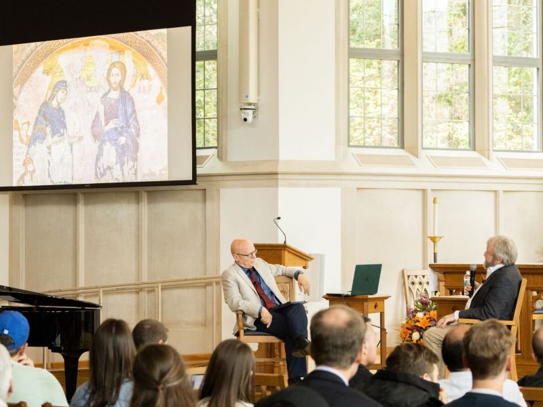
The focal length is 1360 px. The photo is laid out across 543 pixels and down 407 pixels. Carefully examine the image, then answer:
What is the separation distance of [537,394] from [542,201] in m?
10.3

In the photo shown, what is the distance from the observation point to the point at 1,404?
4.36m

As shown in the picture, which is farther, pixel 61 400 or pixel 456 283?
pixel 456 283

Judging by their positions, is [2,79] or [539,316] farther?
[2,79]

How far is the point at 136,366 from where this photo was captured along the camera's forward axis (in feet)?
14.0

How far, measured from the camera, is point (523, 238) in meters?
15.7

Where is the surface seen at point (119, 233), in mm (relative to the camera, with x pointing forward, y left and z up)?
(15814, 1769, -352)

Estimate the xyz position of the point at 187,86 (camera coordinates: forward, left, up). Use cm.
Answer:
(1485, 92, 128)

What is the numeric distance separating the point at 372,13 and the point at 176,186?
3.15 meters

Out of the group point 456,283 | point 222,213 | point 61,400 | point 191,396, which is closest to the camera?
point 191,396

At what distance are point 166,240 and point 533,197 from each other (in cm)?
427

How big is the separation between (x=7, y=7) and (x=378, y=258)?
5.52 m

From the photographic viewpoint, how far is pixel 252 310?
1016 centimetres

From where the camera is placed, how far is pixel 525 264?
36.1ft

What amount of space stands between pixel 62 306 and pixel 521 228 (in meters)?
6.81

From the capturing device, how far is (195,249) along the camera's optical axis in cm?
1534

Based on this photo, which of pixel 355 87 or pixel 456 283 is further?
pixel 355 87

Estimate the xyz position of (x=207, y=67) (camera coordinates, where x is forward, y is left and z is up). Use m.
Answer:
(15.93, 0.75, 1.60)

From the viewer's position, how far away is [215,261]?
1515 cm

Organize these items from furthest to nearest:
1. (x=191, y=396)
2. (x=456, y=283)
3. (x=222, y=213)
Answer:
1. (x=222, y=213)
2. (x=456, y=283)
3. (x=191, y=396)

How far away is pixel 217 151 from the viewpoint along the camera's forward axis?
15362mm

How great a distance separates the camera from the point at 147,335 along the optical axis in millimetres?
6425

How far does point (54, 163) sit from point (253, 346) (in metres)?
3.30
